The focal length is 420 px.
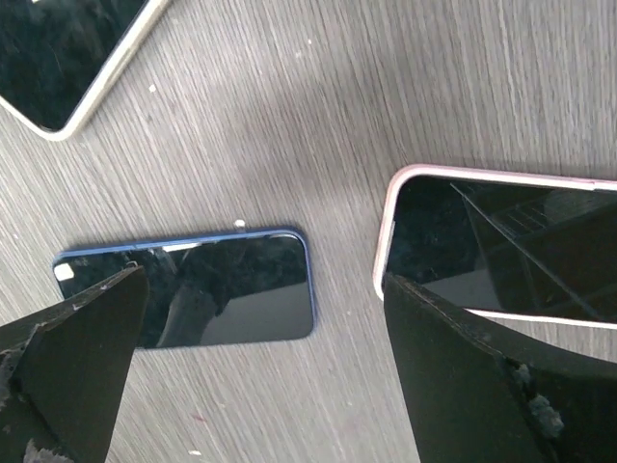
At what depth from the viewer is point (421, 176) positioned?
0.664ft

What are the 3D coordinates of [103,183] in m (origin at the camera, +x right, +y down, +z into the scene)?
(-0.111, -0.026, 0.217)

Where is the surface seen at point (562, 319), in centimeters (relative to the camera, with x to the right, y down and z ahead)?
(13.4, 4.7, 23.3)

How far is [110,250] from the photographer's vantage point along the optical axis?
0.736ft

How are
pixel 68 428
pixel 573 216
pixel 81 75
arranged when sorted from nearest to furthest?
pixel 68 428, pixel 81 75, pixel 573 216

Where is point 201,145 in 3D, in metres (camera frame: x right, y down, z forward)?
(-0.054, -0.044, 0.208)

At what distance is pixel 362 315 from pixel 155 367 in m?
0.140

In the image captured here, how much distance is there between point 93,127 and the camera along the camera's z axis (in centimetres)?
20.5

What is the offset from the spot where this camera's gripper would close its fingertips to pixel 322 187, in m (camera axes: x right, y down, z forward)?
(0.023, -0.040, 0.068)

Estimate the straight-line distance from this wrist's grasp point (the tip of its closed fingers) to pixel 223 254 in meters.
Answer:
0.083

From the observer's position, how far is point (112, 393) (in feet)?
0.376

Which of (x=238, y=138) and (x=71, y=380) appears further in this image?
(x=238, y=138)

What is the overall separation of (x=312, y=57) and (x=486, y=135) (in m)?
0.090

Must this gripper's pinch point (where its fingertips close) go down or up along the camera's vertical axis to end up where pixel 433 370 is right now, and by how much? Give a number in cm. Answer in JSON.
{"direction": "down", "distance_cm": 1.7}

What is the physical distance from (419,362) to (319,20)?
0.149 m

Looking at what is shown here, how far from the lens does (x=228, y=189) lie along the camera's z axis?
21.7cm

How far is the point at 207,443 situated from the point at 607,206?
0.281 m

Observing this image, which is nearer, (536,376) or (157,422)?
(536,376)

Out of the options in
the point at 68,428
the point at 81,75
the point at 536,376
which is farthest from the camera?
the point at 81,75

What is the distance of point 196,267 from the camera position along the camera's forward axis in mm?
229

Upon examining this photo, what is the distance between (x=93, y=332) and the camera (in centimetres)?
10.2

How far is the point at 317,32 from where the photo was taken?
0.615 feet

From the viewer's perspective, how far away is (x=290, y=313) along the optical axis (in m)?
0.239

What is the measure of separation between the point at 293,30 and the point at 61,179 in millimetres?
146

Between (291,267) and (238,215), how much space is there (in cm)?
4.0

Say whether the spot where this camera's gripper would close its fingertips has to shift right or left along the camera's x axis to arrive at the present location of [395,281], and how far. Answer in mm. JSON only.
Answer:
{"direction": "right", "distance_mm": 45}

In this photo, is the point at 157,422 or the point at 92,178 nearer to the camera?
the point at 92,178
